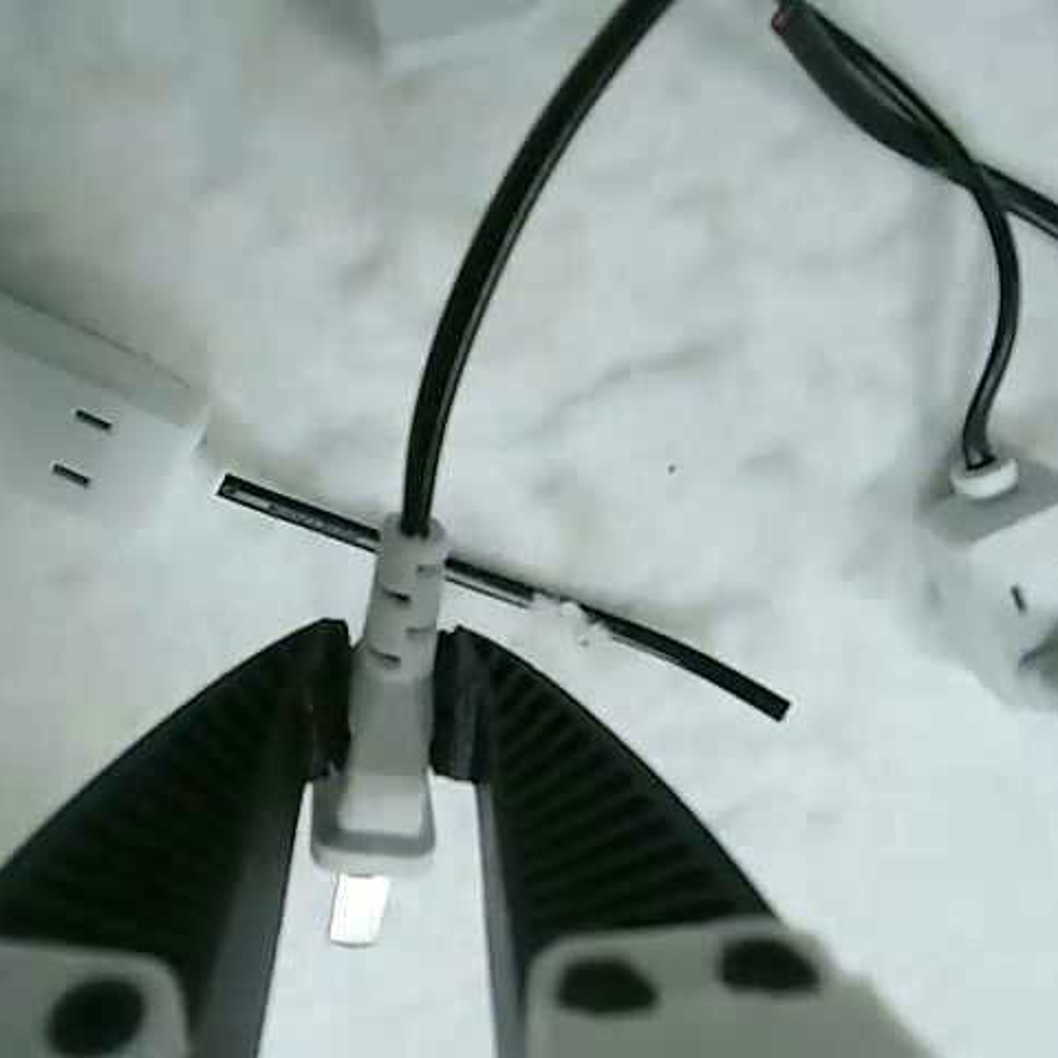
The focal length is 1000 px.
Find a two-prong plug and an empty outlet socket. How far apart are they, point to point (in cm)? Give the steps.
Two-prong plug: pixel (378, 752), depth: about 12.6 cm
Empty outlet socket: pixel (51, 406), depth: about 19.3 cm
Offset across the image: about 8.2 cm
Depth offset = 19.3 - 12.6 = 6.7 cm
Total distance = sqrt(offset across the image^2 + depth offset^2) = sqrt(8.2^2 + 6.7^2) = 10.6 cm
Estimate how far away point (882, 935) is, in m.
0.256
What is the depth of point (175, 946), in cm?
8.1
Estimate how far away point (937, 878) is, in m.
0.249
